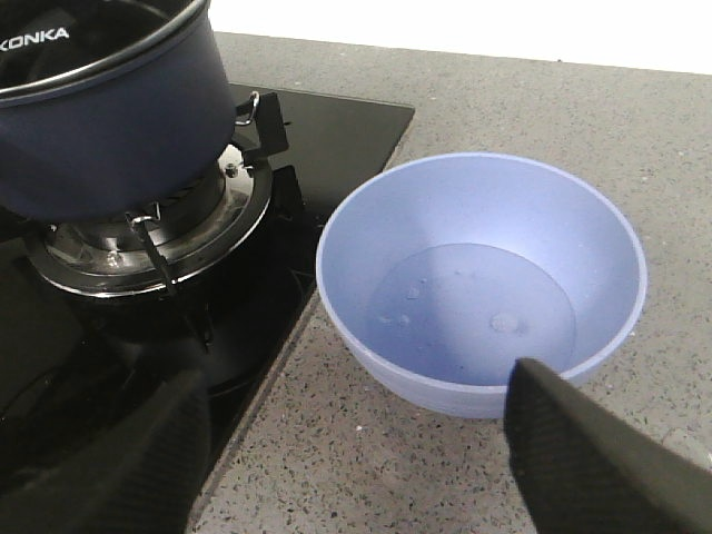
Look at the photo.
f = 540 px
| finger-to-bowl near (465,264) gap | 0.219 m |
| fingertips to the pot near (117,106) along approach axis | 0.179 m |
| Cam-frame fingertip up/down to face the steel-rimmed lid | up |
| the pot near (117,106) vertical offset from gripper line, tool frame | up by 0.045 m |
